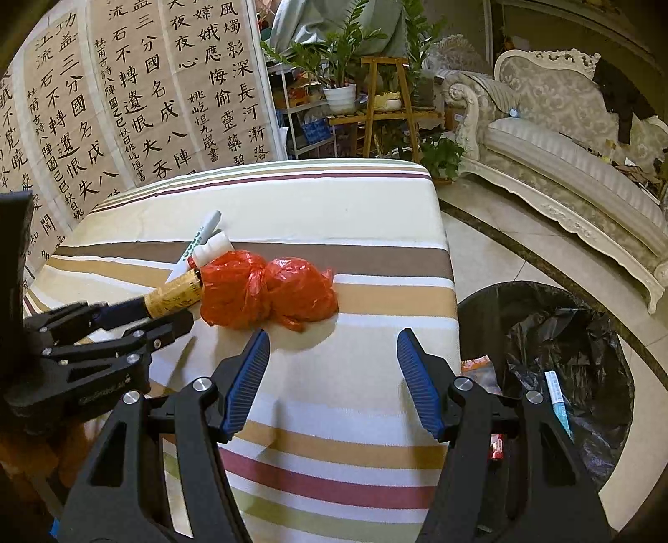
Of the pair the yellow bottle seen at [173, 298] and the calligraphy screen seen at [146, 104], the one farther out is the calligraphy screen.
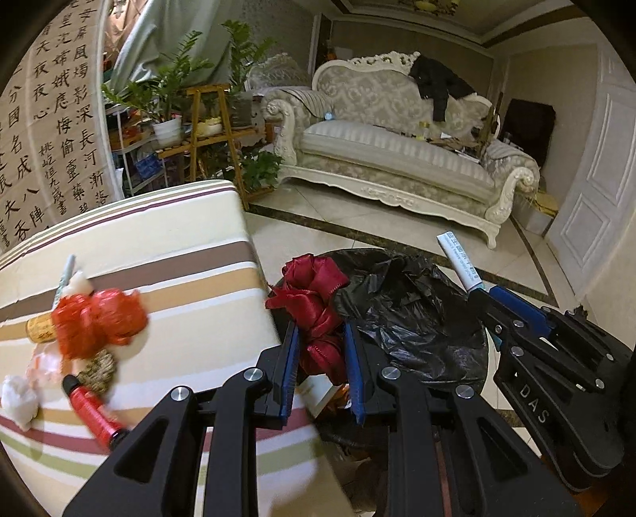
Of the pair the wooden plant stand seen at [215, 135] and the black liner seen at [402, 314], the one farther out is the wooden plant stand.
